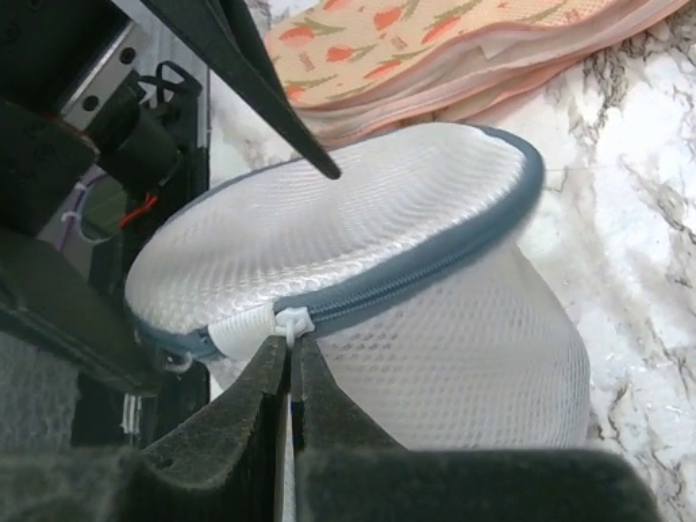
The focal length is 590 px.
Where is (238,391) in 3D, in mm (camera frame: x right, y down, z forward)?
(-20, 23, 103)

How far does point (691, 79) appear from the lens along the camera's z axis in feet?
1.12

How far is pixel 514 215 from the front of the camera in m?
0.17

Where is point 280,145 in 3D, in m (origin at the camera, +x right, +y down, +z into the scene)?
(-0.055, -0.092, 0.470)

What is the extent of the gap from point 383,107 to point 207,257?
0.790 ft

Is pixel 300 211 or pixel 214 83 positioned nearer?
pixel 300 211

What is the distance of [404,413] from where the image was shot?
15.9cm

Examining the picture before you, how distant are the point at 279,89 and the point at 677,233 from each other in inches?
9.54

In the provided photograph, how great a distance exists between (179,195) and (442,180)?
1.165ft

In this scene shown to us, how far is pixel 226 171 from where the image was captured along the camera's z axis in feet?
1.59

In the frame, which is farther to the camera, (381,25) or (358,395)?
(381,25)

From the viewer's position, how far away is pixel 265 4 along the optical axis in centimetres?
56.9

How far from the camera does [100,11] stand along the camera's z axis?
6.76 inches

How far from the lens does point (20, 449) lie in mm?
444

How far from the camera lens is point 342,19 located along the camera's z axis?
0.47 metres

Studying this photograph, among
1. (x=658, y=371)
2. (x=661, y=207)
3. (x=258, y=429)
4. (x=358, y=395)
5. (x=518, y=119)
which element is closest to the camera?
(x=258, y=429)

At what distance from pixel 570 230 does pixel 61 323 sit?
0.27m

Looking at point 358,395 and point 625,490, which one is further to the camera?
point 358,395

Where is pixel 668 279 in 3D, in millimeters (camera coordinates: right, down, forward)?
(159, 9, 299)

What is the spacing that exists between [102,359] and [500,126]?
30.5 cm

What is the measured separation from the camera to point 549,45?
36.3 cm

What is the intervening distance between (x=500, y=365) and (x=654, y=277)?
0.17 meters

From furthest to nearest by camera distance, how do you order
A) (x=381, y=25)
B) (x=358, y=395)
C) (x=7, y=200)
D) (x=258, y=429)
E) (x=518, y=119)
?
(x=381, y=25) → (x=518, y=119) → (x=7, y=200) → (x=358, y=395) → (x=258, y=429)
